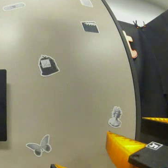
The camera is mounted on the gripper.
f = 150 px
the depth at the point at [97, 31] (cm)?
The depth of the point at [97, 31] is 40.3 centimeters.
Which is closer: the point at [90, 147], the point at [114, 91]?
Checking the point at [90, 147] against the point at [114, 91], the one with less depth is the point at [90, 147].
Find the depth of the point at [83, 19]. Give it in cm.
Along the camera's viewing axis, the point at [83, 19] is 39.8 centimeters out.
